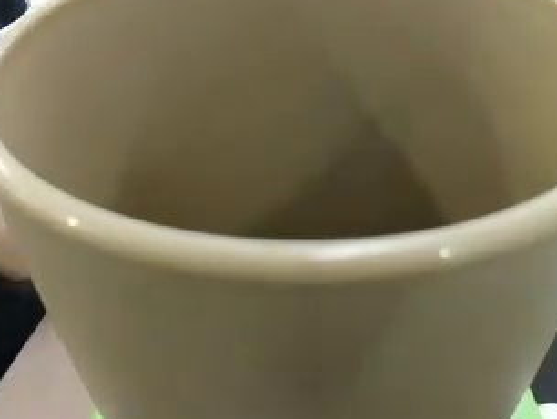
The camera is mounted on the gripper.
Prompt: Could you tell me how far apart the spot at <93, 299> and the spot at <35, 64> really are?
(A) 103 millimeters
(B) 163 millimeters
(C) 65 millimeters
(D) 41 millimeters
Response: D

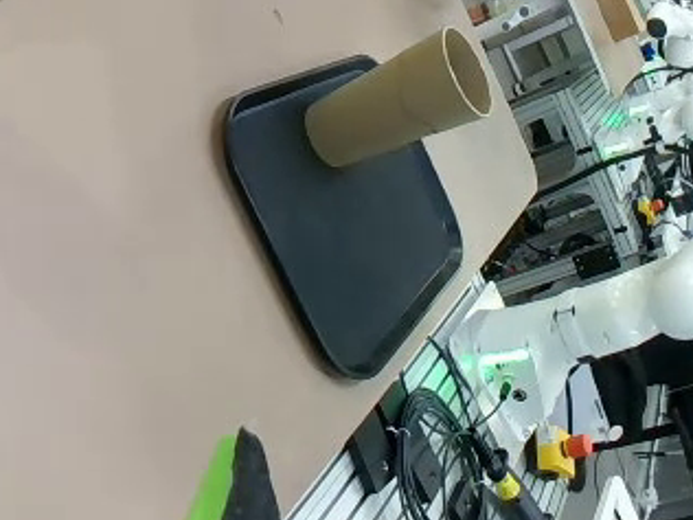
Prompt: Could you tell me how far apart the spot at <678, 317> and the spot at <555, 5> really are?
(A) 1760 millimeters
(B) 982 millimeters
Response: A

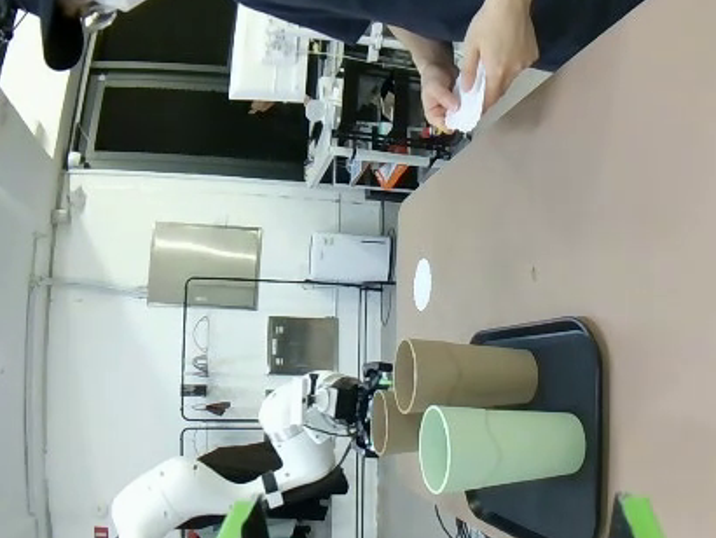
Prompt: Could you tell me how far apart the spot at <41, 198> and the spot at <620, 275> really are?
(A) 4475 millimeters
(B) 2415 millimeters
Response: A

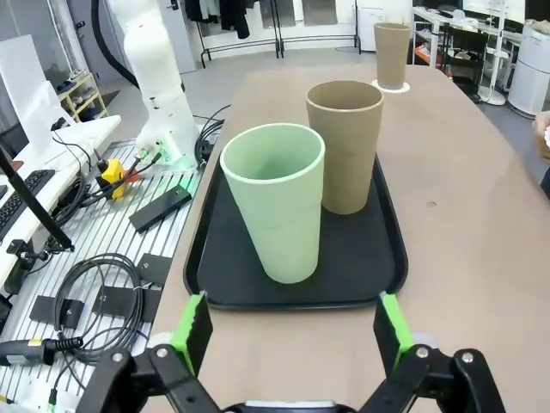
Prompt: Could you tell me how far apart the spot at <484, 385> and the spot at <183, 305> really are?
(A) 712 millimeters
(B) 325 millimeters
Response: B

